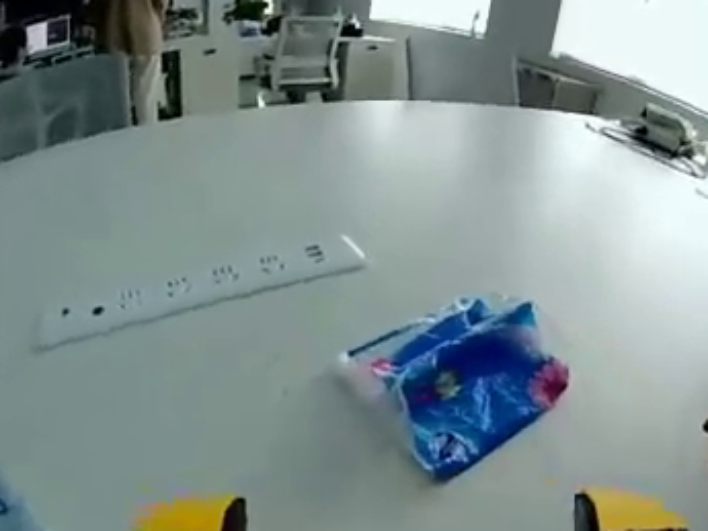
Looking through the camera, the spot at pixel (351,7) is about 413.2 centimeters away.
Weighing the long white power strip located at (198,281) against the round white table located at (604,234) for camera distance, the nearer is the long white power strip.
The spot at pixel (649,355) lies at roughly 30.1 centimeters from the camera.
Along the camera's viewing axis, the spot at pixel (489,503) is 19.8 centimeters out.
